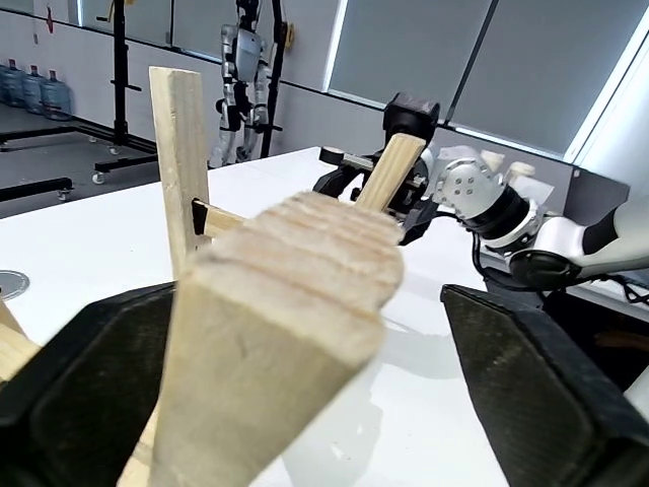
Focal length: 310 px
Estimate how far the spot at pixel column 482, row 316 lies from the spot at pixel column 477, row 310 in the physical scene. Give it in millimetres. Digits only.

2

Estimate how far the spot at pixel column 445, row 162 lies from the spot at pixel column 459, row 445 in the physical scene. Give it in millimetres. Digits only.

278

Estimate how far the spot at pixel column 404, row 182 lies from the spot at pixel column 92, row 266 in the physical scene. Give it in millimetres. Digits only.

375

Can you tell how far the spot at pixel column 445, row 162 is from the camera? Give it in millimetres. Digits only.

313

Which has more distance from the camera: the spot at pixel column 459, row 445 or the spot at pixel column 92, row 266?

spot at pixel column 92, row 266

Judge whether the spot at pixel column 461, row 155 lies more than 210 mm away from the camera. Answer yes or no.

Yes

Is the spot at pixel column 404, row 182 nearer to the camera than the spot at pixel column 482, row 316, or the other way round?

spot at pixel column 482, row 316

